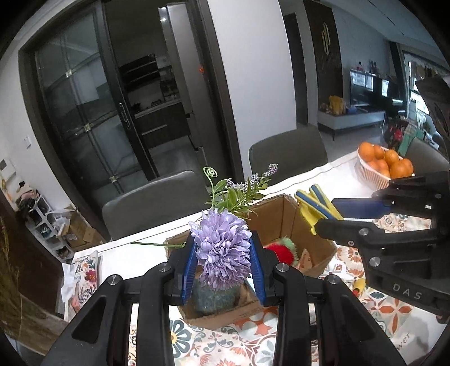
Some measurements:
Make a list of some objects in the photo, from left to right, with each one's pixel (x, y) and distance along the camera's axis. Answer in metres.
- dark gray chair: [164, 200], 0.518 m
- cardboard box: [277, 216], 0.333 m
- red and green plush toy: [285, 250], 0.296 m
- dark gray chair: [301, 150], 0.613 m
- orange fruit: [366, 151], 0.440 m

